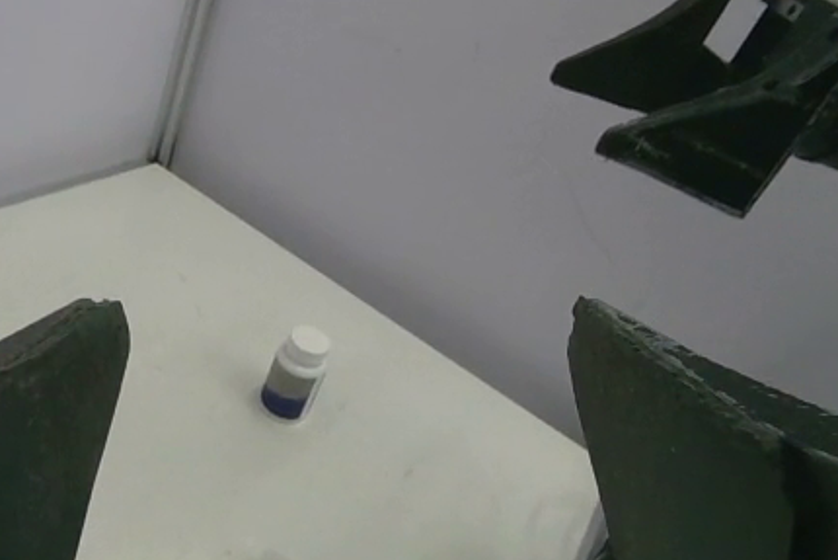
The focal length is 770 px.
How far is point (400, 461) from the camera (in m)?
0.74
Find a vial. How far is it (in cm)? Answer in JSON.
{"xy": [295, 377], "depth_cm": 70.1}
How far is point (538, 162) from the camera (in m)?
0.84
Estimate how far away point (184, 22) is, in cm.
100.3
